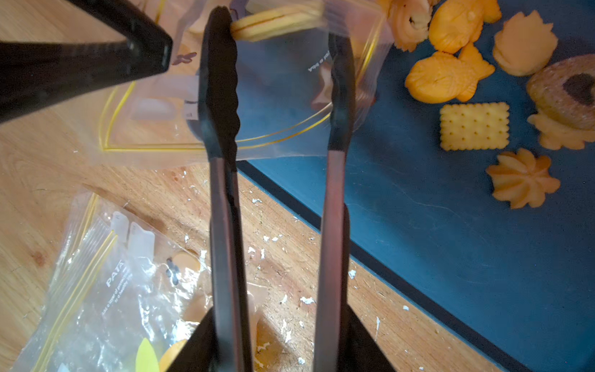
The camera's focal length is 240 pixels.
Input: How far is the spot at (288,192) located from the spot at (461,334)? Report lengths in m. Just the number.
Output: 0.172
Input: How far is the spot at (404,200) located from the spot at (357,335)? Report lengths in m. Just the number.
Output: 0.151
Input: How far is the spot at (548,258) located from the spot at (552,310)? Report lengths in m. Just the number.
Output: 0.037
Input: Pick the farther one: the spot at (522,29) or the spot at (357,335).
Output: spot at (522,29)
